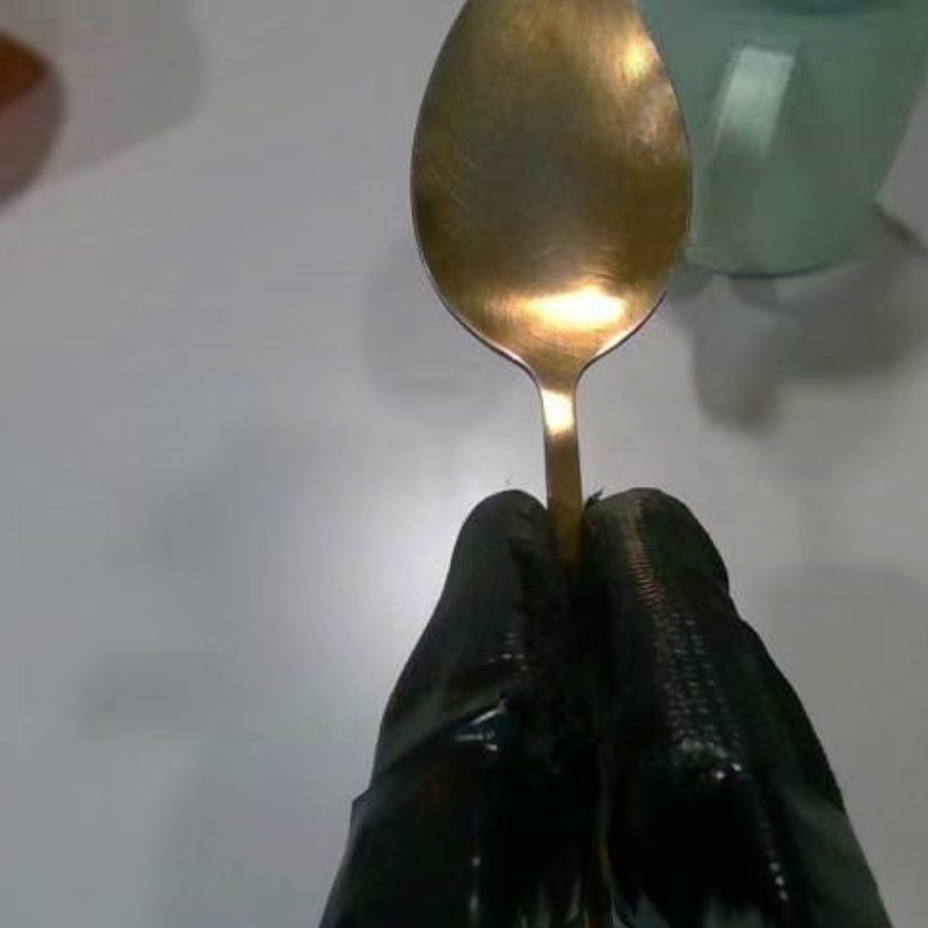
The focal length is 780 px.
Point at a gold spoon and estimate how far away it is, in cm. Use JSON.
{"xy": [551, 184], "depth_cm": 11.7}
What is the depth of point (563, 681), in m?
0.07
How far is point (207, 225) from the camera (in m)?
0.24
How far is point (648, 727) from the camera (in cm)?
6.2
